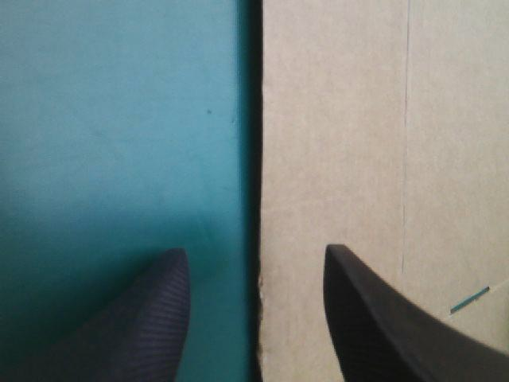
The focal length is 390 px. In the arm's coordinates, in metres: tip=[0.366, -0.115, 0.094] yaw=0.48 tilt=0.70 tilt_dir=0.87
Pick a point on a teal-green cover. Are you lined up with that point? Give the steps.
Teal-green cover: at (119, 119)
Spot straight below the gripper: (222, 259)
Gap right in the picture: about -0.033 m
Gap up in the picture: about 0.047 m
Picture right, in the arm's axes = (cos(yaw), sin(yaw)) = (cos(0.48), sin(0.48)) = (0.887, 0.462)
Picture up, in the arm's axes = (-sin(yaw), cos(yaw)) = (-0.462, 0.887)
Move = gap right * picture right + gap up * picture up = -0.033 * (0.887, 0.462) + 0.047 * (-0.462, 0.887) = (-0.051, 0.026) m
Target = tip + move = (0.366, -0.115) + (-0.051, 0.026) = (0.315, -0.089) m
Length of the move = sqrt((-0.051)^2 + 0.026^2) = 0.057 m
Lined up (within 0.02 m)? 0.057 >= 0.02, so no
